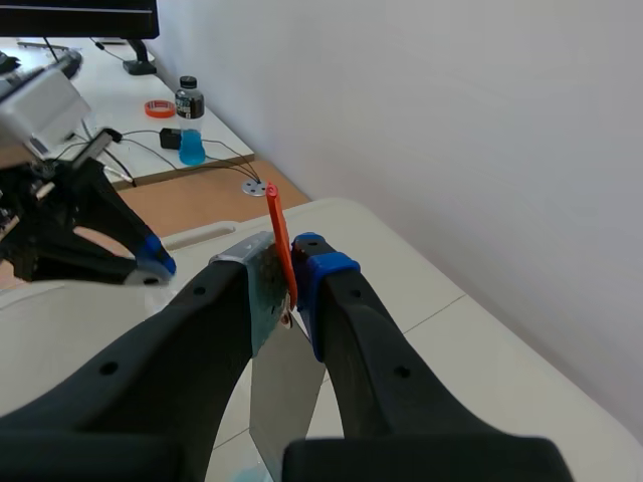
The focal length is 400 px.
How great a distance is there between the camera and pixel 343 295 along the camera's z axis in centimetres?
9.1

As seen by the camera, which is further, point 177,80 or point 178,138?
point 177,80

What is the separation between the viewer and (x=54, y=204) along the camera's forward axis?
0.805 feet

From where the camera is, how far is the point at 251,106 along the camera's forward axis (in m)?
1.122

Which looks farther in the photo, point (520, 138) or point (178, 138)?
point (178, 138)

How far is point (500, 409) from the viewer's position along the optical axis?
0.430 metres

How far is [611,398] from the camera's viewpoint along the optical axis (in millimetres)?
581

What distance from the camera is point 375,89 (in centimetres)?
76.0

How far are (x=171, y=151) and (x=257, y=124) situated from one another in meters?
0.251

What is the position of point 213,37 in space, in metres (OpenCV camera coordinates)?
(-0.340, -0.604, 1.170)

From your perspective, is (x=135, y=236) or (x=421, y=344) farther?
(x=421, y=344)

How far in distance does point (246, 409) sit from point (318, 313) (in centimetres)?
32.2

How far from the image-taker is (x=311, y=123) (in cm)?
93.7

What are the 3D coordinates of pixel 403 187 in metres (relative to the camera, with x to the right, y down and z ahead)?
(0.151, -0.101, 0.778)

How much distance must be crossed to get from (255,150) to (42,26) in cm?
67.5

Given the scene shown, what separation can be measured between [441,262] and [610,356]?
0.991 feet

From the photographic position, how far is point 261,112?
42.87 inches

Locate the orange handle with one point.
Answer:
(280, 236)
